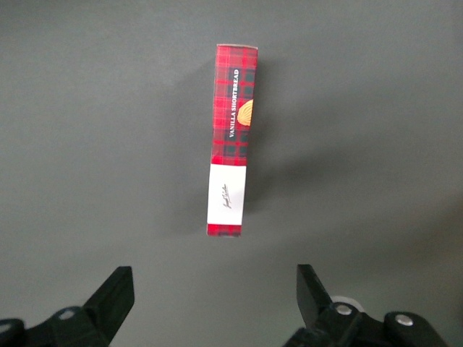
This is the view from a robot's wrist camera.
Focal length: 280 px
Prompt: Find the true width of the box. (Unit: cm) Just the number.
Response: 3.9

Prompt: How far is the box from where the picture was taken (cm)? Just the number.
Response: 30.0

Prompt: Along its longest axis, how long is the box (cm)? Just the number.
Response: 21.2

